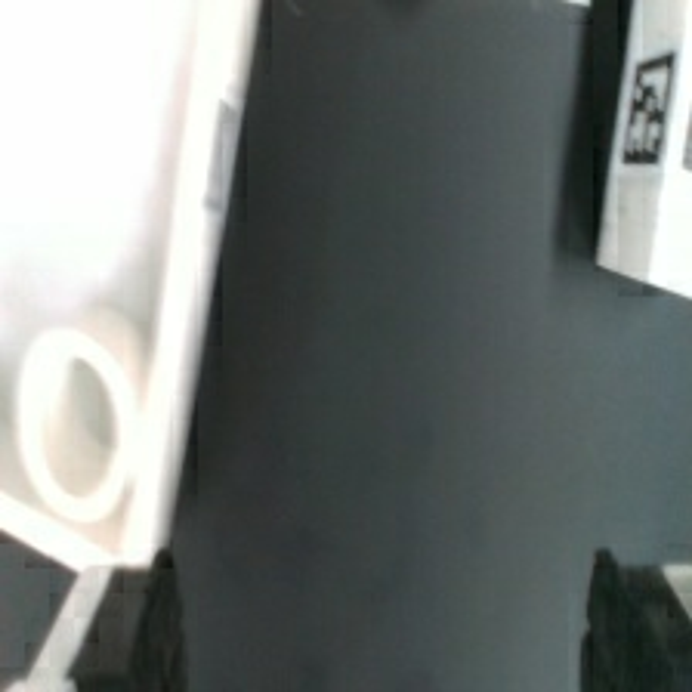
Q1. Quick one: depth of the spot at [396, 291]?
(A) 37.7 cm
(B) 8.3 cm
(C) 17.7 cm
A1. C

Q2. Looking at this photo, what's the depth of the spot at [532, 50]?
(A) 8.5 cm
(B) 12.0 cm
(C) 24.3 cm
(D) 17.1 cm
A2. D

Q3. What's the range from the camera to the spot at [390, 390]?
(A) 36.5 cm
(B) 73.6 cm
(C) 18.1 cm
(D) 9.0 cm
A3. C

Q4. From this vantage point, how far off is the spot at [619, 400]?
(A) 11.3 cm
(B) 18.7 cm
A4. B

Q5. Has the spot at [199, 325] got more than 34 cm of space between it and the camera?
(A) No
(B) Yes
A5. A

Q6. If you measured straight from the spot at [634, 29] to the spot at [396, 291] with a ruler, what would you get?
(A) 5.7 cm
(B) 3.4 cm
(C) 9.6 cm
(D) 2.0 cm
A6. C

